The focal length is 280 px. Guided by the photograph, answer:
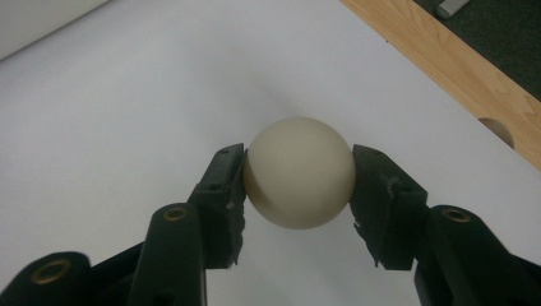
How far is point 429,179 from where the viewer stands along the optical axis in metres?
0.251

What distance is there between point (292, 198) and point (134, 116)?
0.664ft

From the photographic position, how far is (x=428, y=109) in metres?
0.274

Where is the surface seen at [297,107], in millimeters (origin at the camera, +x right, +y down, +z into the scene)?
(27, -43, 260)

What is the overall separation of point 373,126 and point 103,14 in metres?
0.282

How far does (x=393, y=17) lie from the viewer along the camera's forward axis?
0.329 metres

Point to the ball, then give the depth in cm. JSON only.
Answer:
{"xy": [297, 172], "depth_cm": 8.9}

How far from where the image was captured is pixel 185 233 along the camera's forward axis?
0.064 meters

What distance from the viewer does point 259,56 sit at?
0.893 feet

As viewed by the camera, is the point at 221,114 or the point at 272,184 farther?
the point at 221,114

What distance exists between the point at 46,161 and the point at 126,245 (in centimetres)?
9.7

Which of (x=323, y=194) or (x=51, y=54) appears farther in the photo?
(x=51, y=54)

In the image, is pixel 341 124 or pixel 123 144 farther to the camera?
pixel 341 124

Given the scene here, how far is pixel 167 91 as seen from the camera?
25.1 centimetres

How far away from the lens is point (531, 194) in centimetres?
25.7

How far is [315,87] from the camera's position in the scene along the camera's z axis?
0.268 m

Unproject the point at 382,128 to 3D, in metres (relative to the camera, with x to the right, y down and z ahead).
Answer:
(0.107, -0.024, 0.262)

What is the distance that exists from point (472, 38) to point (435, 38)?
1.089 meters
